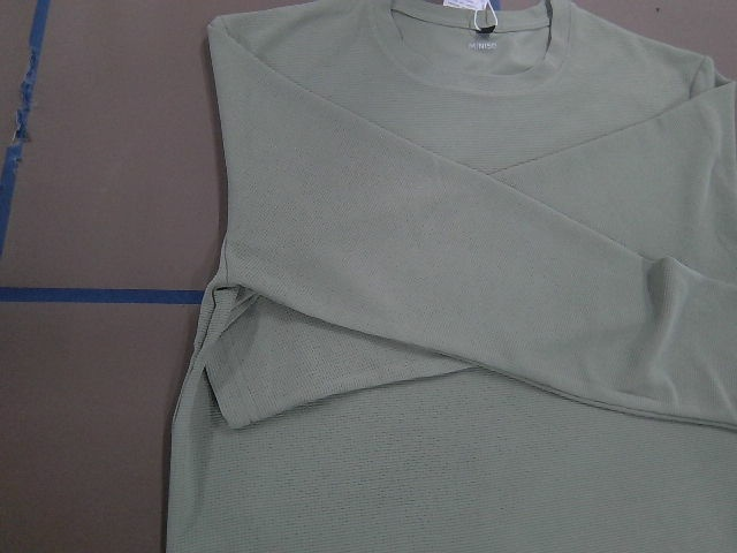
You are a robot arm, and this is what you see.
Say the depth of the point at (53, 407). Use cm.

34.4 centimetres

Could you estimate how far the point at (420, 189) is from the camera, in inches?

17.4 inches

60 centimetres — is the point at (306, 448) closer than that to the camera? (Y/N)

Y

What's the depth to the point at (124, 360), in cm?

36.1 centimetres

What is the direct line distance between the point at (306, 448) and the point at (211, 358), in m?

0.090 metres

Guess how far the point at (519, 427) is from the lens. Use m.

0.393 metres

